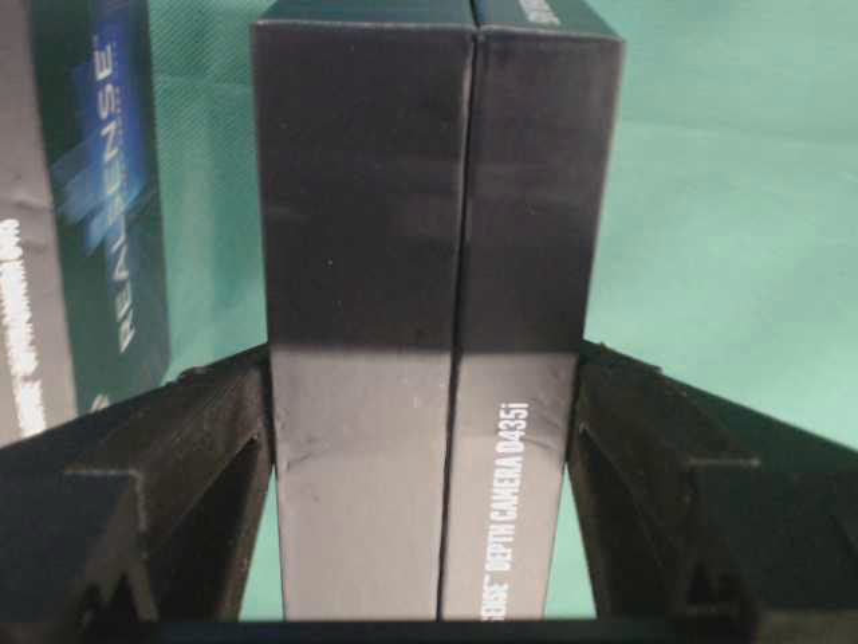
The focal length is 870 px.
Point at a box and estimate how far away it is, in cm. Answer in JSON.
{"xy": [362, 81], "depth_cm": 11.1}
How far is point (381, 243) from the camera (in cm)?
12.3
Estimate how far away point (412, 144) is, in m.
0.116
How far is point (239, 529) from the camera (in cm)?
13.4
